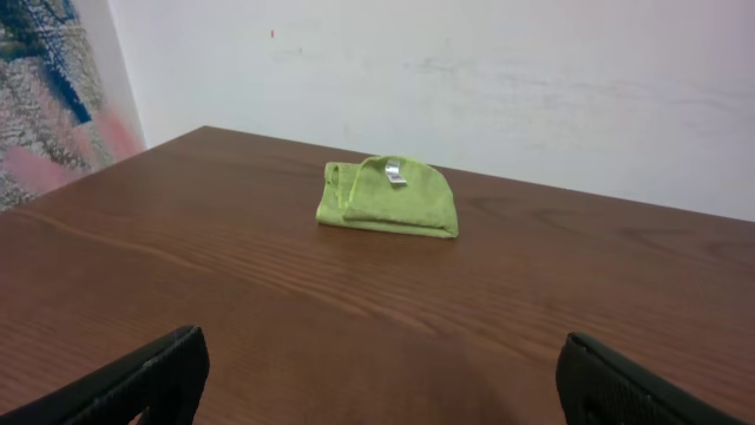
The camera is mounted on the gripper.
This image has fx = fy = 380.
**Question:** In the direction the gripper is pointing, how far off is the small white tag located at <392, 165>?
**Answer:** 16 inches

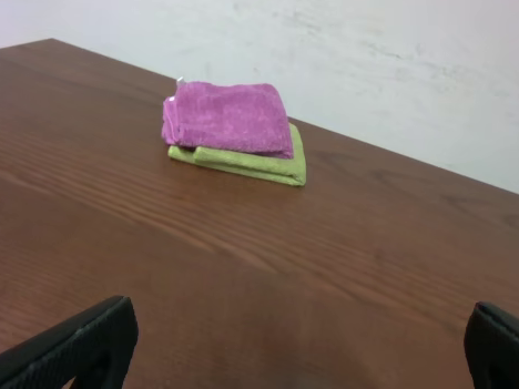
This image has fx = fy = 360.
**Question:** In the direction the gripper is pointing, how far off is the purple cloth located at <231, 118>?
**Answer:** 15 inches

